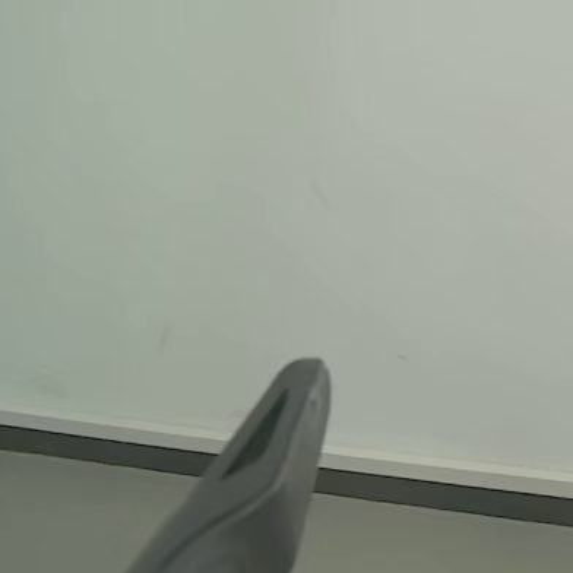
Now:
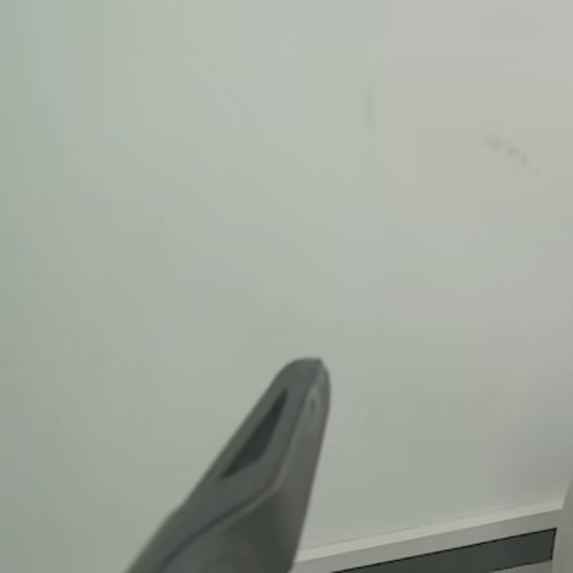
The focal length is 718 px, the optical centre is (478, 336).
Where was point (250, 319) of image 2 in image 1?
[512, 244]
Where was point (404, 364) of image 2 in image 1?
out of view
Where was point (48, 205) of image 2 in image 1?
[376, 101]
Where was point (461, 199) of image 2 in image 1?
out of view
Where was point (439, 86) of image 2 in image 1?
out of view
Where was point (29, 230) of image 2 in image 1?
[353, 119]
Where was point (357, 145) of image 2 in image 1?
out of view
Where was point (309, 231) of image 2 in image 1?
out of view
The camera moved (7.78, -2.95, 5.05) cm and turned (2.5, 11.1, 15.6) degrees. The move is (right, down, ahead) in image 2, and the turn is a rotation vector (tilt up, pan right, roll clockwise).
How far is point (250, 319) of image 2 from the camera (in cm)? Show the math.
In image 1: (512, 244)
Lens distortion: small
Corrected for the turn = (512, 244) rotated by (-2.5, -11.1, -15.6) degrees = (352, 288)
Parallax in x = 352 - 250 = 102 px
Pixels from centre = 352 - 478 = -126 px
Depth = (focal length * move right - pixels from centre * move ahead) / parallax = (718 * 7.78 - (-126) * 5.05) / 102 = (5586.04 - (-636.3)) / 102 = 6222.34 / 102 = 61.0 cm
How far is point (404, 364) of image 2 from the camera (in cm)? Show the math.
In image 1: out of view, so can't triangulate
Estimated depth ≈ 64.4 cm
